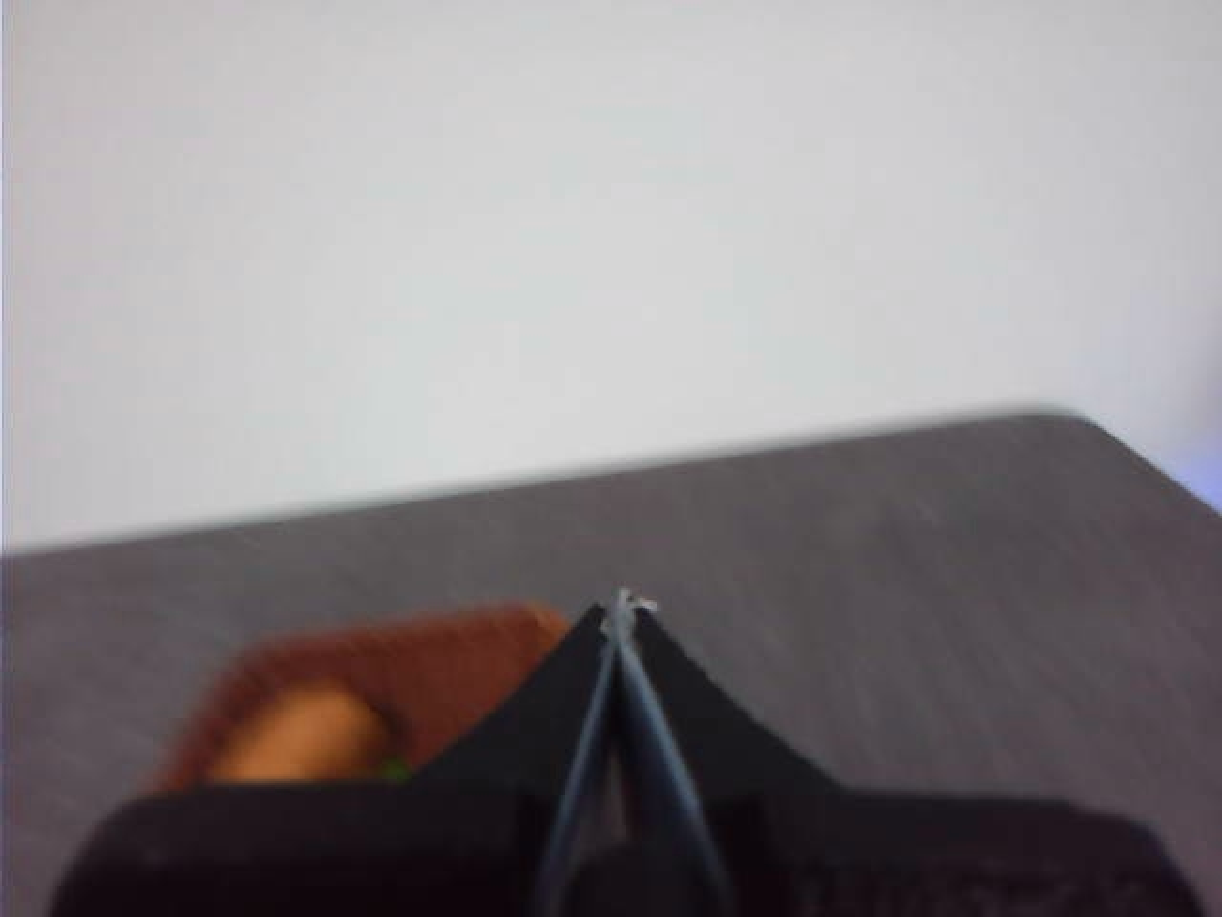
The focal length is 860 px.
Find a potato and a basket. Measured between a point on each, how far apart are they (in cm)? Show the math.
Potato: pixel (296, 736), depth ≈ 40.9 cm
Basket: pixel (411, 658), depth ≈ 48.5 cm
Gap in the image plane ≈ 4.0 cm
Depth gap = 48.5 - 40.9 = 7.6 cm
Total distance = sqrt(gap in the image plane^2 + depth gap^2) = sqrt(4.0^2 + 7.6^2) = 8.6 cm
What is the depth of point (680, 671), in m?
0.10
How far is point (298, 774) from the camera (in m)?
0.40
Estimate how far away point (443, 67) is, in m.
0.60
